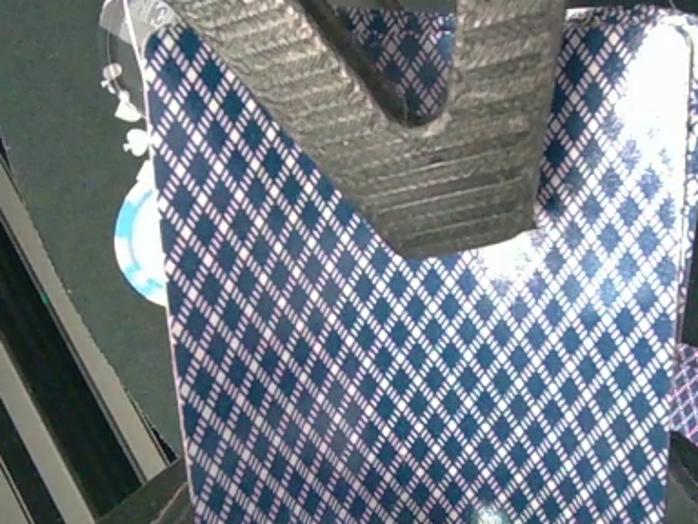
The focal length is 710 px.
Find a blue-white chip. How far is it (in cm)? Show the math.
Position in the image: (139, 221)
Opposite edges: (131, 187), (144, 296)
Size in pixels = sqrt((144 - 131)**2 + (296 - 187)**2) = 110 px
Real size ~ 3.0 cm
Depth = focal length * real size / size in pixels = 710 * 3.0 / 110 = 19.4 cm
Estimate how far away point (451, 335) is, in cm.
7.3
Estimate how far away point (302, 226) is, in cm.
7.3
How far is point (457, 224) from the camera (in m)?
0.070
